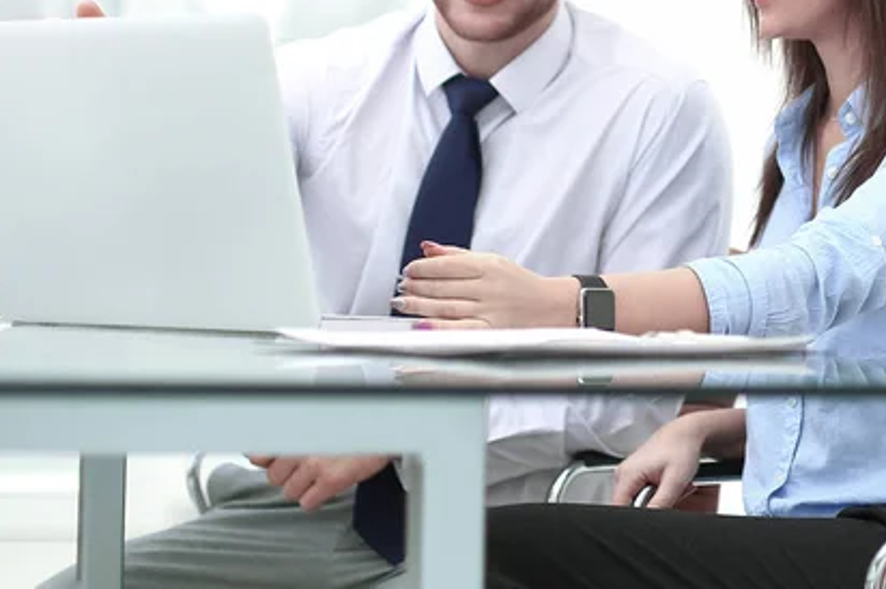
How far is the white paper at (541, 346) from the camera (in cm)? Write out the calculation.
Endpoints: (298, 343), (807, 343)
Physical size: about 27.9 cm
Size in the image = 807 - 298 = 509 px
Focal length: about 3270 px
Depth = focal length * physical size / size in the image = 3270 * 27.9 / 509 = 179.2 cm
